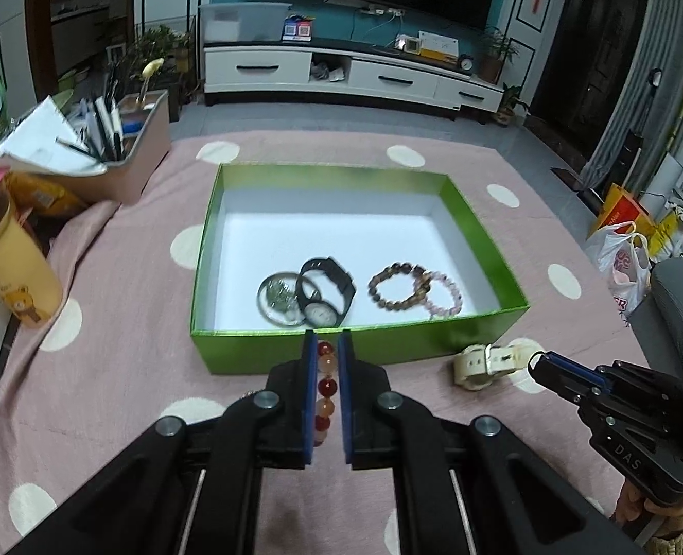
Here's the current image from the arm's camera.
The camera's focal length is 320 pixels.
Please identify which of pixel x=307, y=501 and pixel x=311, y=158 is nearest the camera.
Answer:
pixel x=307, y=501
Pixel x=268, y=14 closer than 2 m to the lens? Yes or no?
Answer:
yes
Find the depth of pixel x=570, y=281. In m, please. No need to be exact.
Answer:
0.40
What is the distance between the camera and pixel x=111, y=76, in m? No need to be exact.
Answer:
0.30
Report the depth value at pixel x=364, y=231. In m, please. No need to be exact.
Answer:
0.38
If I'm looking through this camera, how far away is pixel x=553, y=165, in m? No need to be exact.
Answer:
1.95
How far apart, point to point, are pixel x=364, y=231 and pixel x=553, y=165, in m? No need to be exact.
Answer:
2.40
